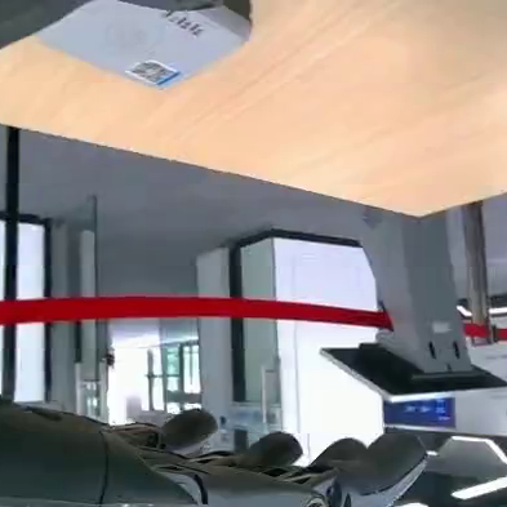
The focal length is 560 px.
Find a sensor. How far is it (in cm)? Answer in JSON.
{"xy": [147, 31], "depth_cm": 29.0}
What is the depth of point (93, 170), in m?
2.643
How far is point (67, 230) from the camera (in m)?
3.405
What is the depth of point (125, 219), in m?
3.429
